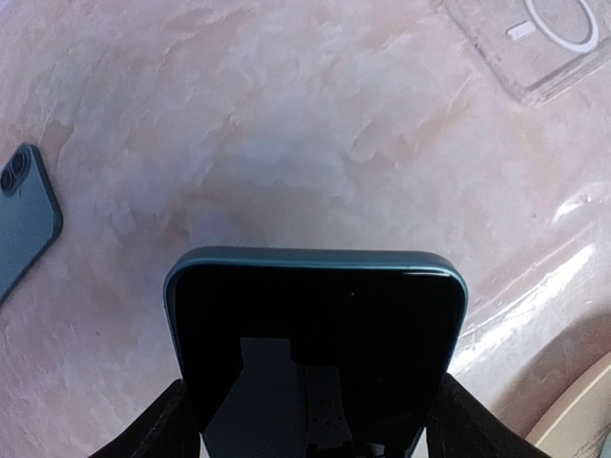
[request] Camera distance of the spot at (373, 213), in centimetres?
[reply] That's 14.7 cm.
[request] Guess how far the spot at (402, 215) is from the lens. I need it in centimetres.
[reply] Around 14.5 cm.
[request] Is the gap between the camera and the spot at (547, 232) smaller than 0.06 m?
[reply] No
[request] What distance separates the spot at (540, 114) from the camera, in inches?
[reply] Somewhere near 5.3 in.
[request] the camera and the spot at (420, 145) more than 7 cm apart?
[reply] Yes
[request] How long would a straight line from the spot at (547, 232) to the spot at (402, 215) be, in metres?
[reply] roughly 0.077 m
